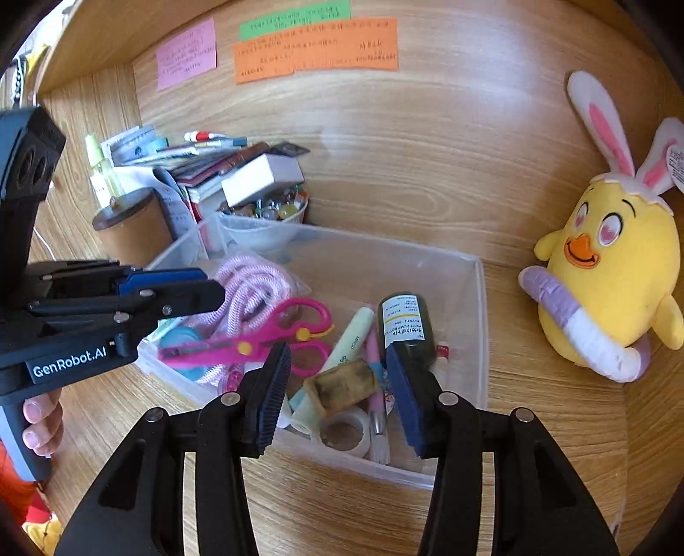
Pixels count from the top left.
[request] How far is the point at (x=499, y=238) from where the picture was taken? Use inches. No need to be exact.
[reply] Roughly 11 in from the viewpoint.
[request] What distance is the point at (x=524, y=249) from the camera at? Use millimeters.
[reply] It's 263 mm away.
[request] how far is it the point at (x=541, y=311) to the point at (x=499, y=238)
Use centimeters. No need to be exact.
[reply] roughly 12 cm
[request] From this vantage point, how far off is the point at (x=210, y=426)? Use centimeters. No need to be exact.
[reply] Roughly 6 cm.
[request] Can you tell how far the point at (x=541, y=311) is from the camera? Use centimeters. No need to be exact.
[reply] Looks like 18 cm.
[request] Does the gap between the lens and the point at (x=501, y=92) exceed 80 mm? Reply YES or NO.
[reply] YES
